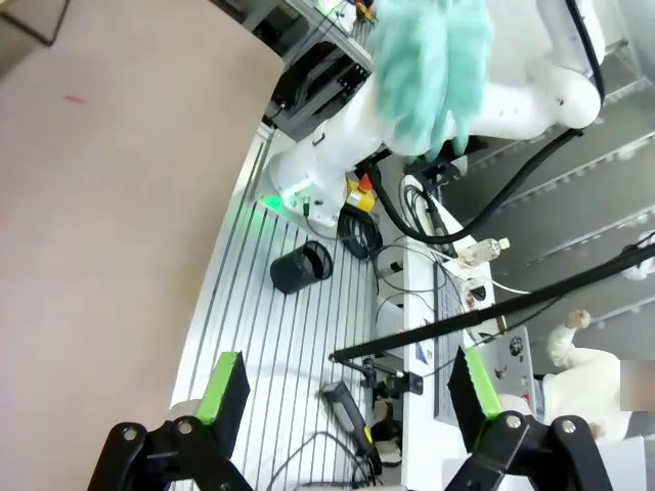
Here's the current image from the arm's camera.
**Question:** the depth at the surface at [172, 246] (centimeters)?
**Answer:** Around 45 cm.

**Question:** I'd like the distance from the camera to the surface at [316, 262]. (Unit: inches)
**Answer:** Its depth is about 29 in.

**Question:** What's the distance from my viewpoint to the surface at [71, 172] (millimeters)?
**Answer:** About 368 mm from the camera.

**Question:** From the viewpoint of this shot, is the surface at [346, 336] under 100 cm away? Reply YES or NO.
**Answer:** YES

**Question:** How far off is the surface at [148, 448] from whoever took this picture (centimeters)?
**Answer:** 8 cm or so.

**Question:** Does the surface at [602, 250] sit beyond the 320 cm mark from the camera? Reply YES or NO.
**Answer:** NO

